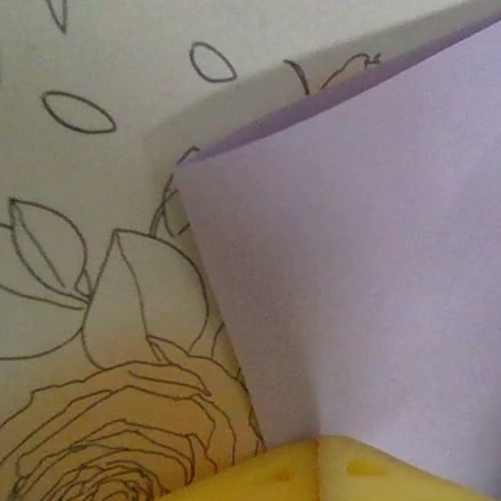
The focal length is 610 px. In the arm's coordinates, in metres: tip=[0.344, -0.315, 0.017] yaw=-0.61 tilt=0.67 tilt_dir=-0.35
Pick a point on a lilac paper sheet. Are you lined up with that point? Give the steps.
Lilac paper sheet: at (417, 245)
Where the gripper would land if lowered vertically: (315, 465)
Gap right in the picture ≈ 0.019 m
Gap up in the picture ≈ 0.033 m
Picture right, in the arm's axes = (cos(yaw), sin(yaw)) = (cos(-0.61), sin(-0.61)) = (0.820, -0.573)
Picture up, in the arm's axes = (-sin(yaw), cos(yaw)) = (0.573, 0.820)
Move = gap right · picture right + gap up · picture up = 0.019 · (0.820, -0.573) + 0.033 · (0.573, 0.820) = (0.034, 0.016) m
New position = tip + move = (0.344, -0.315) + (0.034, 0.016) = (0.378, -0.299) m
Distance to move = √(0.034² + 0.016²) = 0.038 m
Lined up (within 0.02 m)? 0.038 ≥ 0.02, so no
